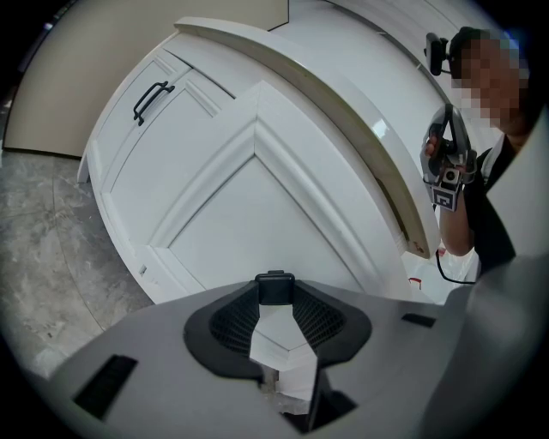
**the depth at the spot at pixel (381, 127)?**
12.0 cm

